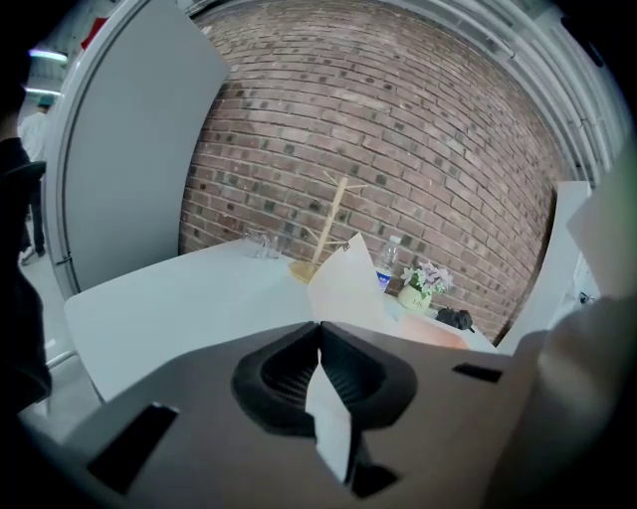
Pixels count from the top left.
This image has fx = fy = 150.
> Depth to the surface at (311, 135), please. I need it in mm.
Approx. 480 millimetres.
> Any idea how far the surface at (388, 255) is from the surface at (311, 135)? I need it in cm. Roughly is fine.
Approx. 51 centimetres.
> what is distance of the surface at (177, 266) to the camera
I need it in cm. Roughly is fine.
Approx. 29 centimetres.
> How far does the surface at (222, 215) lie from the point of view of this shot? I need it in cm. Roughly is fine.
Approx. 59 centimetres.
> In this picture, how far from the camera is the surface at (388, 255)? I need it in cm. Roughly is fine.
Approx. 42 centimetres.
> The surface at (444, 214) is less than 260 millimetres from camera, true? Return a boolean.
False
